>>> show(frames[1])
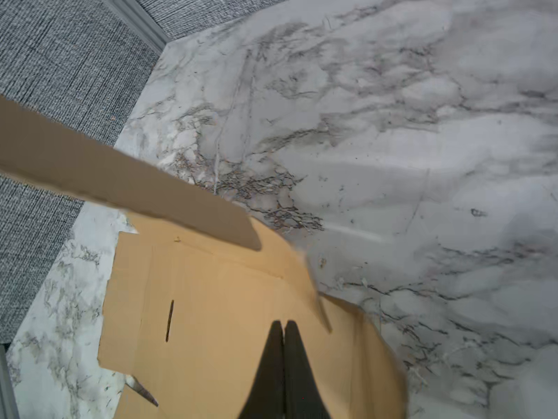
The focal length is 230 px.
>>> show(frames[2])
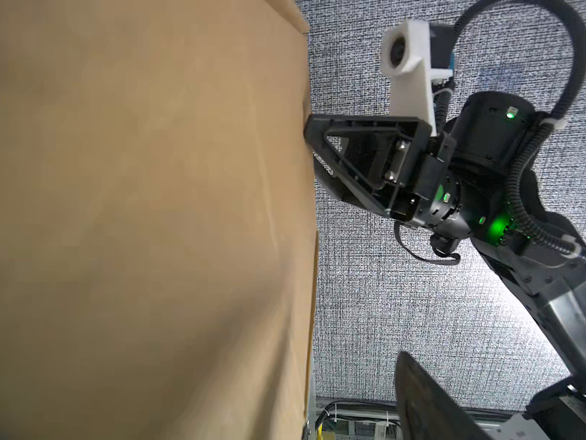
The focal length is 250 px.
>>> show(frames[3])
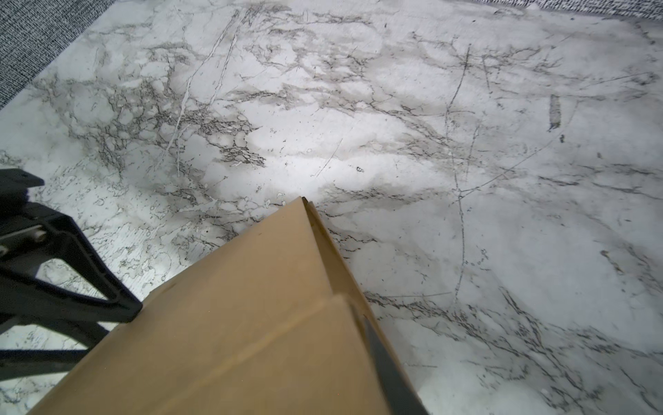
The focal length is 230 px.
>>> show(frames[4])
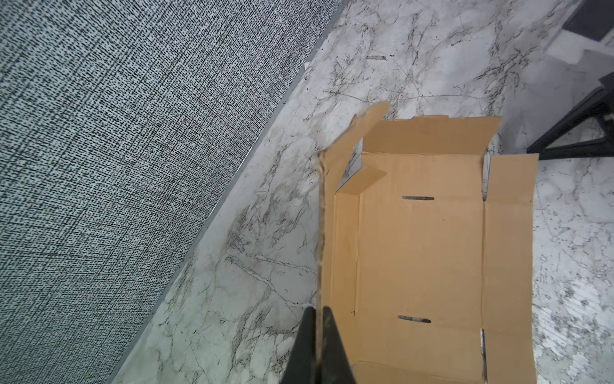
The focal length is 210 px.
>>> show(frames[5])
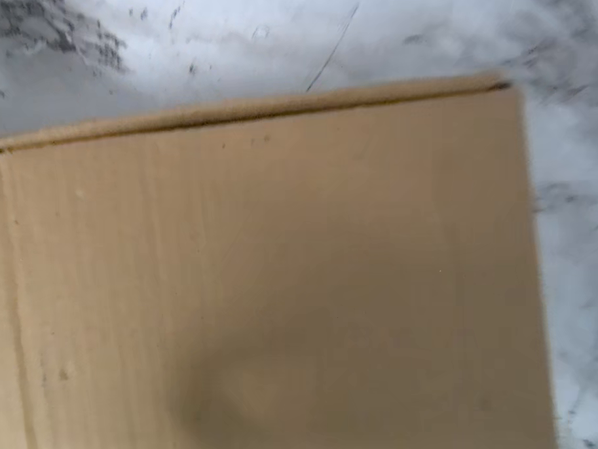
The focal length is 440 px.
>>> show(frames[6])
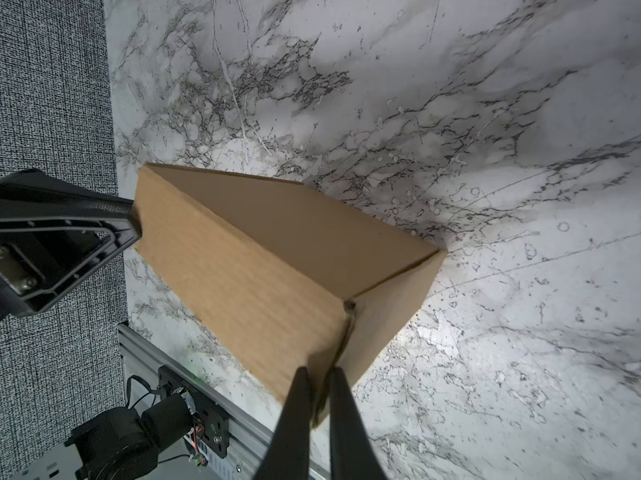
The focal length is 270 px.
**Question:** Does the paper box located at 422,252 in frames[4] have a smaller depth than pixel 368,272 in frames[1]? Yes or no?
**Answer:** No

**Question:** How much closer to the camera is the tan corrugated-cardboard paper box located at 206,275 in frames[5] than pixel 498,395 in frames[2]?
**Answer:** 486 millimeters

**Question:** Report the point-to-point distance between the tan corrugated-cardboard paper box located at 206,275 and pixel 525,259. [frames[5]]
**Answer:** 97 millimeters

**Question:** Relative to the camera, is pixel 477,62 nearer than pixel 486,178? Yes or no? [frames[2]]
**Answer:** No

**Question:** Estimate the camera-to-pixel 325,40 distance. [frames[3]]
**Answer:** 351 millimeters

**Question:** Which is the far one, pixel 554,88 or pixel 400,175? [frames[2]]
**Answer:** Pixel 554,88

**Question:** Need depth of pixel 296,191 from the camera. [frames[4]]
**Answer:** 398 millimeters

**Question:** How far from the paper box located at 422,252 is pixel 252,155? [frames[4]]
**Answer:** 363 millimeters

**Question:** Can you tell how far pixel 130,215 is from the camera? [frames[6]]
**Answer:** 156 millimeters

